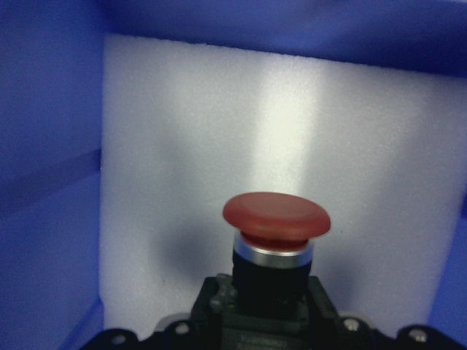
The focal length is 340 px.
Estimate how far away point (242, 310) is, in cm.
12.4
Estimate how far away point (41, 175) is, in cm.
13.2
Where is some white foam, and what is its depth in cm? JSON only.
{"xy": [208, 124], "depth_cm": 16.9}
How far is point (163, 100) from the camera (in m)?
0.168
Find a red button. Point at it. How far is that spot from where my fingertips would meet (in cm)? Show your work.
Where the fingertips would meet: pixel (260, 299), depth ≈ 16.0 cm
Red button: pixel (273, 220), depth ≈ 12.8 cm
Forward = object depth - fingertip depth = 12.8 - 16.0 = -3.2 cm
Right of the fingertips ≈ 0.3 cm
Down from the fingertips ≈ -4.2 cm
Straight-line distance = √(forward² + right² + down²) = √((-3.2)² + 0.3² + (-4.2)²) = 5.3 cm
